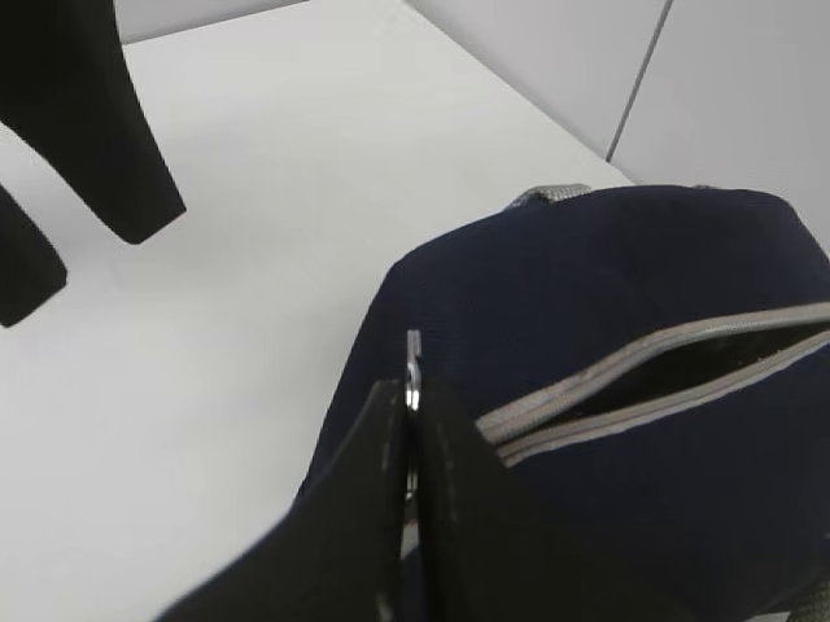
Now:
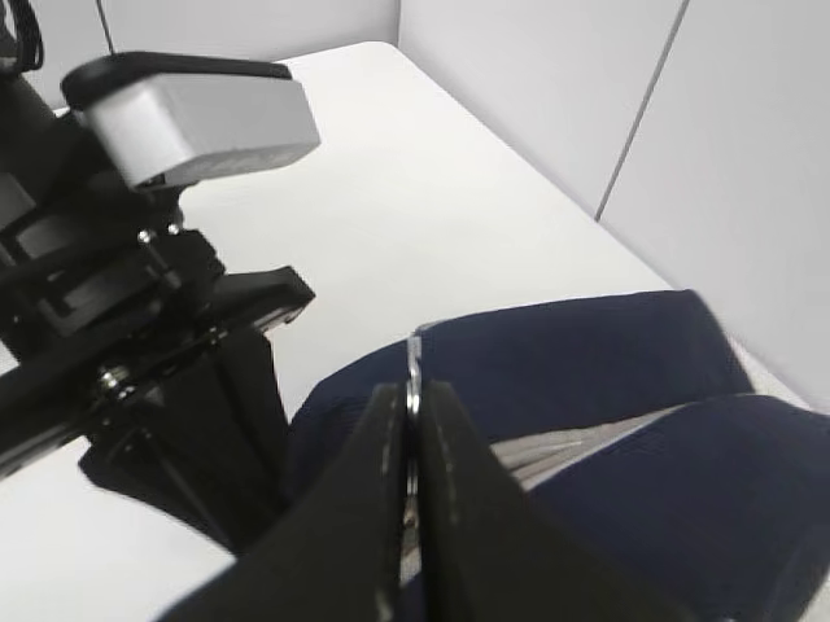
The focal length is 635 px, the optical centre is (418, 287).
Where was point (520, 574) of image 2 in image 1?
on the gripper
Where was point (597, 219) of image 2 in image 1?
[608, 159]
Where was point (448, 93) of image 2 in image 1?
[450, 37]
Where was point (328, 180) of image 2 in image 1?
[328, 128]
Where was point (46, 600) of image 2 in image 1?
[52, 551]
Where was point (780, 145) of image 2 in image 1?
[803, 68]
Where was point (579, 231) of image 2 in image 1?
[590, 171]
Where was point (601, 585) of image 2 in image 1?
on the gripper
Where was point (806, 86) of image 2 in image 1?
out of view
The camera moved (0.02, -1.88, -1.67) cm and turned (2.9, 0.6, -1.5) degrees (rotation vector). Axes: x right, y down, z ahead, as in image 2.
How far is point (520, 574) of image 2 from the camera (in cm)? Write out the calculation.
In image 1: it moves with the camera, so can't triangulate
Estimated depth ≈ 6.3 cm
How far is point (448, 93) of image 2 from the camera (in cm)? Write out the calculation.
In image 1: (450, 37)
Lens distortion: small
With the camera's turn undone = (450, 37) rotated by (-2.9, -0.6, 1.5) degrees = (449, 74)
Disparity in y = 74 - 93 = -19 px
Pixels from centre = 74 - 287 = -213 px
Depth = (focal length * move down - pixels from centre * move ahead) / disparity = (635 * (-1.88) - (-213) * (-1.67)) / (-19) = (-1193.8 - 355.71) / (-19) = -1549.51 / (-19) = 81.6 cm
